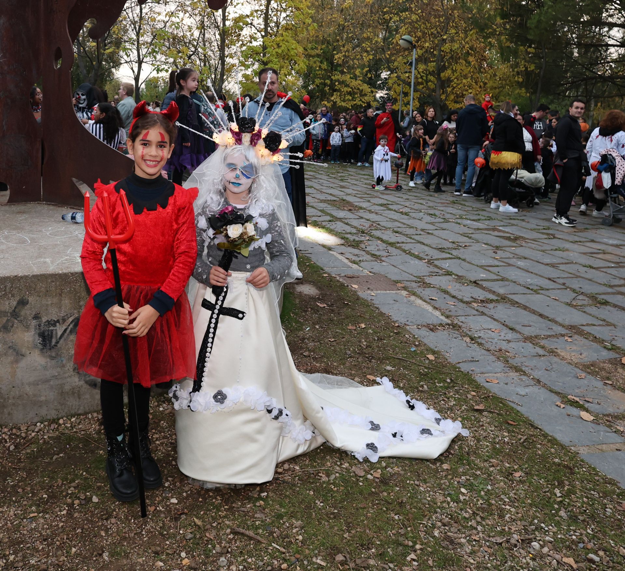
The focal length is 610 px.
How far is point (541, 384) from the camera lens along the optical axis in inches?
163

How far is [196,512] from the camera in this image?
104 inches

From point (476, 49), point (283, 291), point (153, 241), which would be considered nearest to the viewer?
point (153, 241)

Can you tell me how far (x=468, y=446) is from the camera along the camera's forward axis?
3314 mm

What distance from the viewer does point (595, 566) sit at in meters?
2.48

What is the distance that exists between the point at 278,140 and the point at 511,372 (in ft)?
8.01

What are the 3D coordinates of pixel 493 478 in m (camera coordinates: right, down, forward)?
(0.90, 0.96, 3.04)

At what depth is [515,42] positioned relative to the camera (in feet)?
52.6

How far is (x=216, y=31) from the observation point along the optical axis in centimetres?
2178

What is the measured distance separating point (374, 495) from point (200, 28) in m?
21.7

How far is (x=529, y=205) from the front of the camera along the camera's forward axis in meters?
11.4

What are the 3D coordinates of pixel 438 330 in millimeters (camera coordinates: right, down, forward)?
(1022, 364, 4965)

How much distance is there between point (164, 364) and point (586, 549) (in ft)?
6.42

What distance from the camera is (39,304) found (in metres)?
3.15

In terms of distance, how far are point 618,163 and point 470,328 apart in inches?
241

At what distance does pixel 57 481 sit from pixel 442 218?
786 cm

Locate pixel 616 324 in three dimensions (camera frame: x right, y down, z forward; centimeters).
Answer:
(266, 34, 534)

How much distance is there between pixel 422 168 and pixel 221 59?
6217mm

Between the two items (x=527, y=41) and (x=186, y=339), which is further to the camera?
(x=527, y=41)

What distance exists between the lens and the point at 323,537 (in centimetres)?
254

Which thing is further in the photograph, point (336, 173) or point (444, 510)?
point (336, 173)

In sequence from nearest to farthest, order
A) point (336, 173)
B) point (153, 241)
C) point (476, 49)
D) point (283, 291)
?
point (153, 241) → point (283, 291) → point (336, 173) → point (476, 49)
